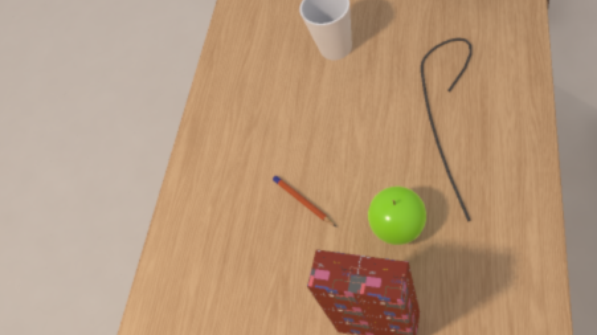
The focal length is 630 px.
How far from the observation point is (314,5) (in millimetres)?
949

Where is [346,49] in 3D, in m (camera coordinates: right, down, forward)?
(0.075, -0.184, 0.969)

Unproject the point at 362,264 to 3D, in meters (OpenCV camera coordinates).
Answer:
(0.064, 0.095, 0.629)

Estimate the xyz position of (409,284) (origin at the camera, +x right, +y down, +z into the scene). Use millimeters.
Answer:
(114, 118, 644)

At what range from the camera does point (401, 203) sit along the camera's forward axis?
0.770 metres

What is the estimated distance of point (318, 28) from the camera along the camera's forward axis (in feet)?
2.975

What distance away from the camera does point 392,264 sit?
2.038ft

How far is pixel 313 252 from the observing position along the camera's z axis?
2.757 ft

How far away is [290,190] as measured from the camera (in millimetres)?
882

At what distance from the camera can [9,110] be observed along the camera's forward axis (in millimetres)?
2366

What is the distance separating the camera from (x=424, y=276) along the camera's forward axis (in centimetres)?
79.0

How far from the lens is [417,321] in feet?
2.464

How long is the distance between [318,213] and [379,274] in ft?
0.805
